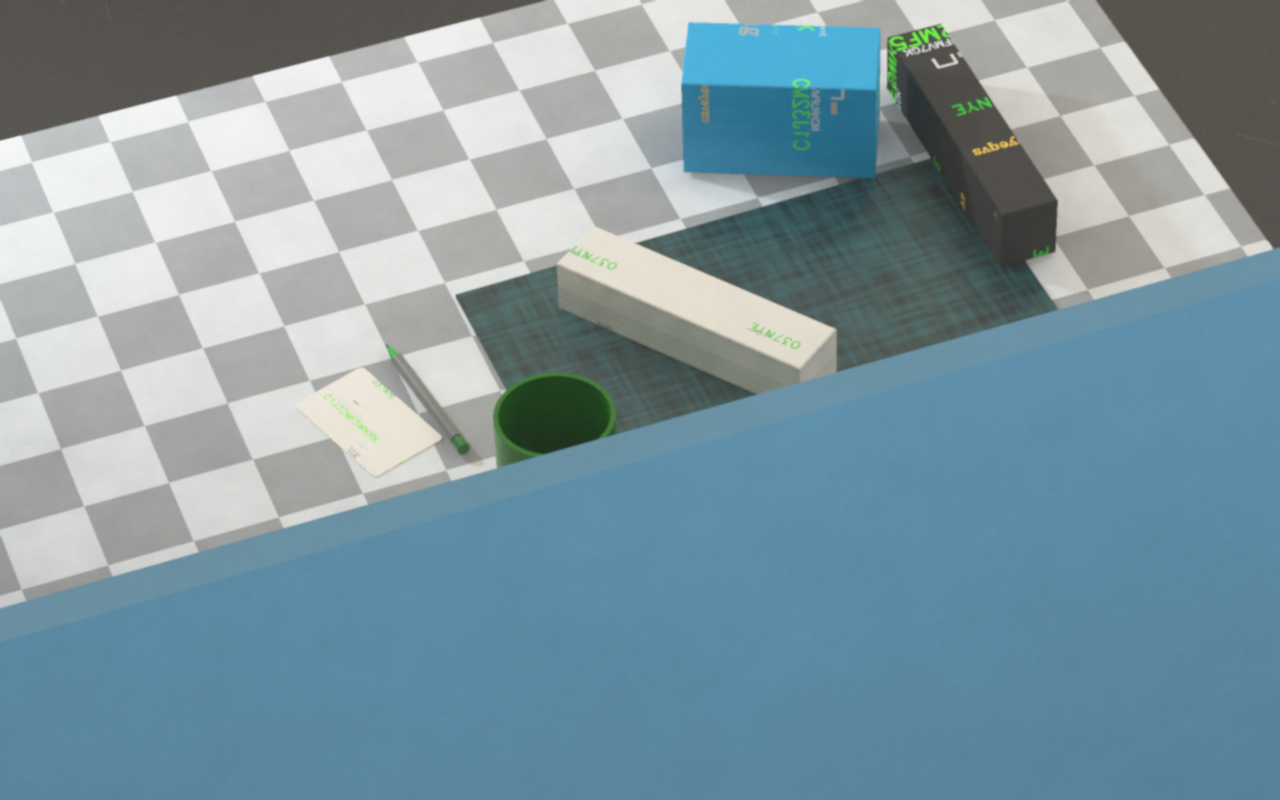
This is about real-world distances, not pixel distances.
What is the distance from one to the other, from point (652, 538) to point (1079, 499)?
0.225 metres

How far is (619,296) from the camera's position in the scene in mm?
2915

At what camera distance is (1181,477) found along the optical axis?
2225 millimetres

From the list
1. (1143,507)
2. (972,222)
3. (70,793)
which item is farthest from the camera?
(972,222)

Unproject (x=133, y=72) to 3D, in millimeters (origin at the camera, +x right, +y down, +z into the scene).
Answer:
(-454, -294, 4117)

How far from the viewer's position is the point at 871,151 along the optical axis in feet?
9.922

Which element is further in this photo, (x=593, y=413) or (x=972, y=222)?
(x=972, y=222)

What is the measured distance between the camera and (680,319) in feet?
9.493

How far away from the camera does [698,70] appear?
9.861 feet

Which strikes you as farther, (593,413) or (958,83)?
(958,83)

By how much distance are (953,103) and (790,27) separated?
0.119 meters

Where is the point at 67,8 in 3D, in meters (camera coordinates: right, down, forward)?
(-0.522, -0.357, 4.185)

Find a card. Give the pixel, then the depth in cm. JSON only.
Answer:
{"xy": [368, 422], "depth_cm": 289.0}

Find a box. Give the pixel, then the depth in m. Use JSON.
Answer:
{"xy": [781, 100], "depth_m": 3.000}

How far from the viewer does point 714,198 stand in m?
3.035

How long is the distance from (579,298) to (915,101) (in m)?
0.283

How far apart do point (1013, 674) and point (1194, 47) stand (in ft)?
6.241

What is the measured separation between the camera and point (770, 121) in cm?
301.3

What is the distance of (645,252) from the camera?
293.6cm
